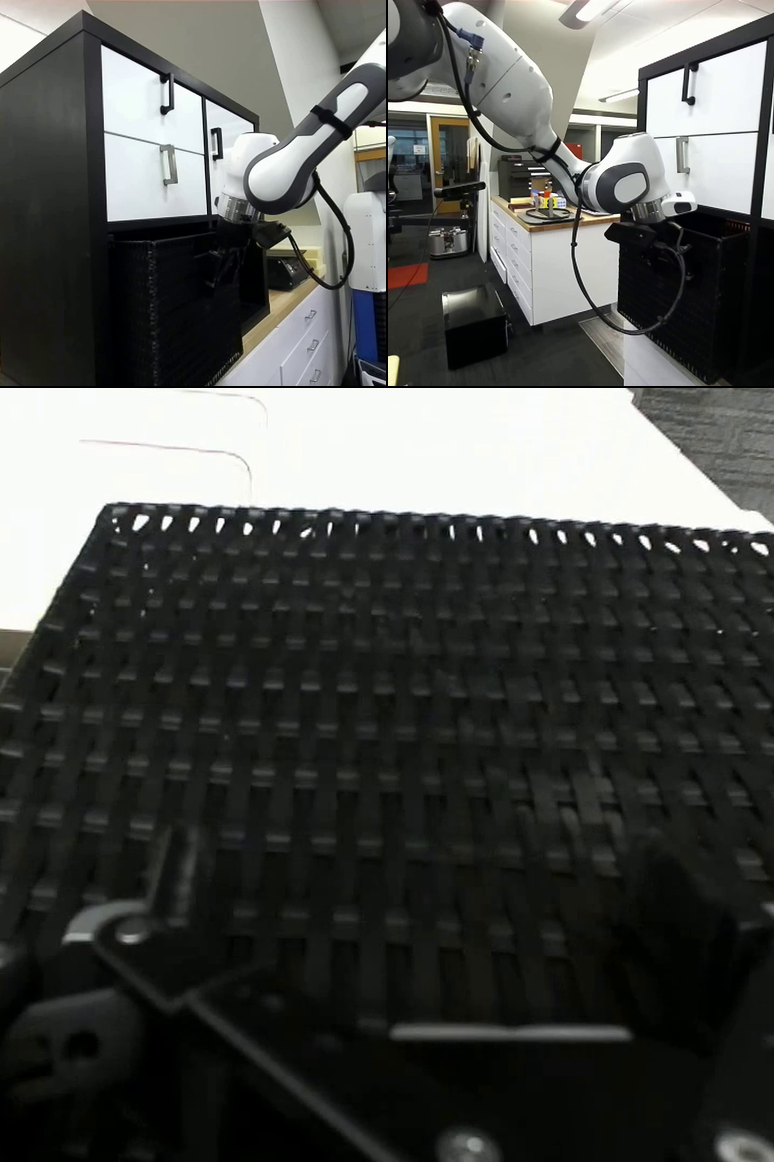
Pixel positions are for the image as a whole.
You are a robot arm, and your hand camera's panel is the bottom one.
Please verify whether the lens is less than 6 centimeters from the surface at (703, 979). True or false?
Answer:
false
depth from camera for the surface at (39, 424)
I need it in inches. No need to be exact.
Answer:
about 21 inches
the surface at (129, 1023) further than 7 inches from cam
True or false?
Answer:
false
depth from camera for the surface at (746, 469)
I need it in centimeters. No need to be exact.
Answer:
about 126 centimeters
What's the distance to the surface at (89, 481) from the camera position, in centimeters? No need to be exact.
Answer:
about 47 centimeters
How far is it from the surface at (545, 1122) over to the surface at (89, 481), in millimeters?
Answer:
about 479 millimeters
